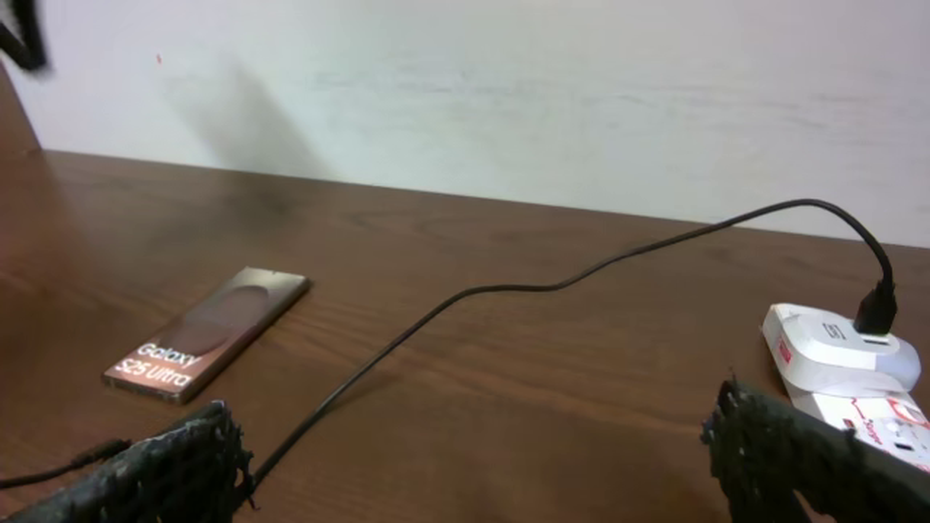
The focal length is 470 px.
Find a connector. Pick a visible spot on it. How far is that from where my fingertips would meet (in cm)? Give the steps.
Where the fingertips would meet: at (459, 432), depth: about 9.5 cm
Connector: at (874, 321), depth: about 29.1 cm
Ahead = object depth - fingertip depth = 29.1 - 9.5 = 19.6 cm
Right of the fingertips: about 25.8 cm
Down from the fingertips: about 0.4 cm
Straight-line distance = sqrt(ahead^2 + right^2 + down^2) = sqrt(19.6^2 + 25.8^2 + 0.4^2) = 32.4 cm
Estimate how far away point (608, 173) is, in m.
0.578
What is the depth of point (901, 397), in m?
0.280
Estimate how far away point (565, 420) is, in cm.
30.7
